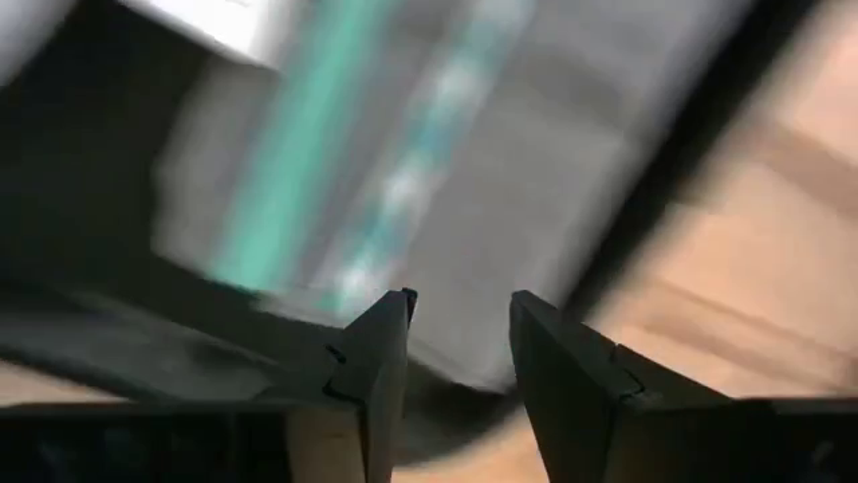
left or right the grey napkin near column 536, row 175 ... right
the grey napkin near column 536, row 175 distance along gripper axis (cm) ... 6
